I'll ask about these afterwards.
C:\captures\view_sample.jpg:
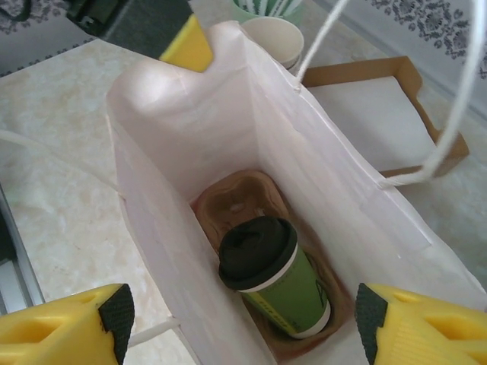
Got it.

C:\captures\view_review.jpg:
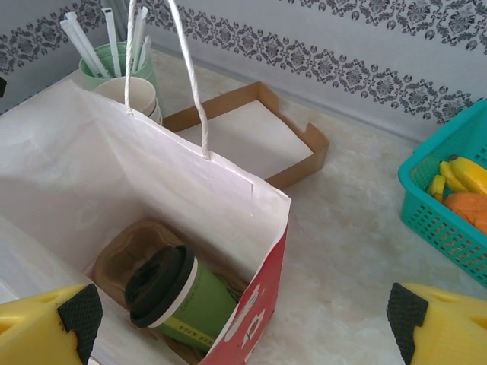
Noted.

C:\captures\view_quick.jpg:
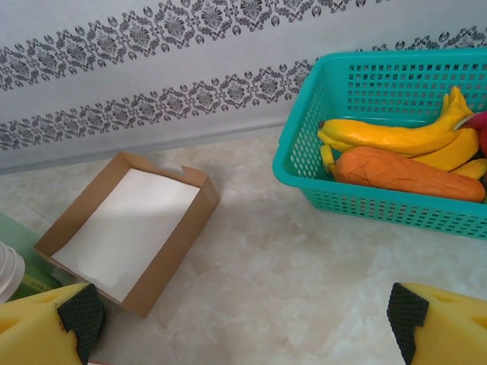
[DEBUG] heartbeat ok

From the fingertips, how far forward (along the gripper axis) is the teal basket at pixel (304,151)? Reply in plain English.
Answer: 32.2cm more.
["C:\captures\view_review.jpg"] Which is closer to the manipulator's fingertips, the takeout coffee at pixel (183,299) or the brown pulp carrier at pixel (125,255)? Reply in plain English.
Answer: The takeout coffee, it's closer.
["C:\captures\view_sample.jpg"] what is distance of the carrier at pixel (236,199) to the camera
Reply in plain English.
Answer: I'd estimate 39.5cm.
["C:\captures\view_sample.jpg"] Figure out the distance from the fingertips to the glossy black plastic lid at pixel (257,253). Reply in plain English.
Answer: 18.2cm, roughly.
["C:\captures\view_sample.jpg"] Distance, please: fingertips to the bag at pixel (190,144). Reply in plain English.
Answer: approx 21.1cm
